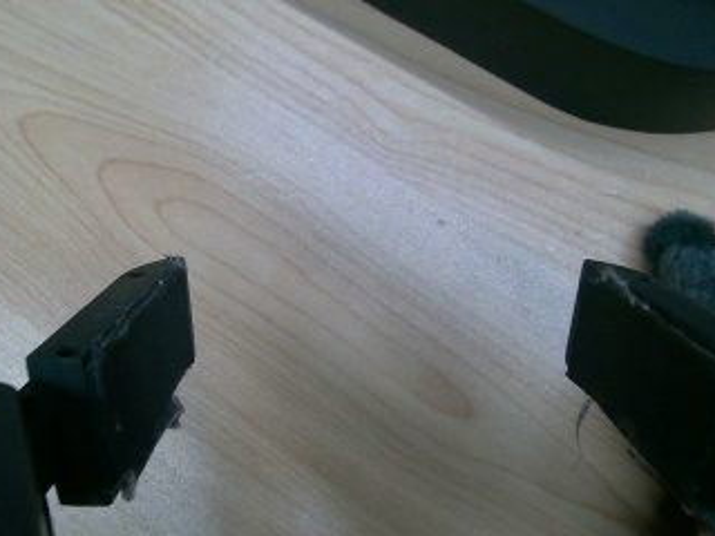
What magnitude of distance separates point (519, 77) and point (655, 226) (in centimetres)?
5.9

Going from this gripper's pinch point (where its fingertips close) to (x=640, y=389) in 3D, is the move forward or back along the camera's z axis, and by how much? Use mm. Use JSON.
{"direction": "back", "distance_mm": 35}

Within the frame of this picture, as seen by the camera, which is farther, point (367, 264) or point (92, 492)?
point (367, 264)

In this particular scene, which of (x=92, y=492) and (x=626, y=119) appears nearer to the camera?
(x=92, y=492)

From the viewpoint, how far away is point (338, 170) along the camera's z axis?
14.4 cm

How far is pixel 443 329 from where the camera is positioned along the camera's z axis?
5.29 inches

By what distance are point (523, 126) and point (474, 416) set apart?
8.9cm

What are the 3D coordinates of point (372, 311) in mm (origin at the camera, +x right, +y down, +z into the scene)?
(4, 12, 134)

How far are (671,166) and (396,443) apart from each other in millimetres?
118

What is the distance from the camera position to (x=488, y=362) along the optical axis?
0.436ft

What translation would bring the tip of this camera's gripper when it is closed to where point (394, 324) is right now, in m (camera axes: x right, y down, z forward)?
(0.006, 0.007, 0.021)

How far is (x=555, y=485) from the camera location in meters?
0.126

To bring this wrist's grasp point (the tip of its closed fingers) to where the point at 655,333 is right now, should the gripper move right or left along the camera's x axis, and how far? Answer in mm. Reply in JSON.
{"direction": "right", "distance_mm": 41}

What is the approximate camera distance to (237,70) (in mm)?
150

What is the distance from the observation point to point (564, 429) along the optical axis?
0.427ft

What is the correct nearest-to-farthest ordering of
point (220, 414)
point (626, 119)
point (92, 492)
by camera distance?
point (92, 492) < point (220, 414) < point (626, 119)

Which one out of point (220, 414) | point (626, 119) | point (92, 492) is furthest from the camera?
point (626, 119)

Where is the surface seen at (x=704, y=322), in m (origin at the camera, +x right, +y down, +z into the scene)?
(0.051, 0.008, 0.072)

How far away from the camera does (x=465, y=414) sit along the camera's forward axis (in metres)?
0.129

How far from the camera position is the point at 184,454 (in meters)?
0.121

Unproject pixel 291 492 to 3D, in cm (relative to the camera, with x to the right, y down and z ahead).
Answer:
(-1.7, 5.6, 12.1)

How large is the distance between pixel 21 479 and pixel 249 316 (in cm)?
8.3

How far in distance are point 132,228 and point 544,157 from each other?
124mm

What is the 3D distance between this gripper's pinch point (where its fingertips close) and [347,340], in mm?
23

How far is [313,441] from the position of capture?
0.124m

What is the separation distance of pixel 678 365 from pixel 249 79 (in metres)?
0.134

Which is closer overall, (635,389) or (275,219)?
(635,389)
